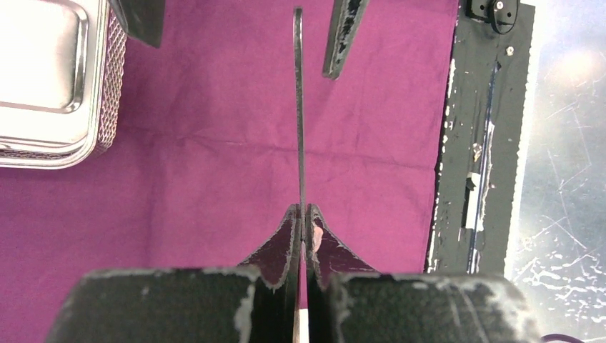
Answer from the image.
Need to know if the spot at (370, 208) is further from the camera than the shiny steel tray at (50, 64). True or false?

true

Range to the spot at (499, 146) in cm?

38.5 centimetres

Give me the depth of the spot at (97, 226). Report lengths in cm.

27.9 centimetres

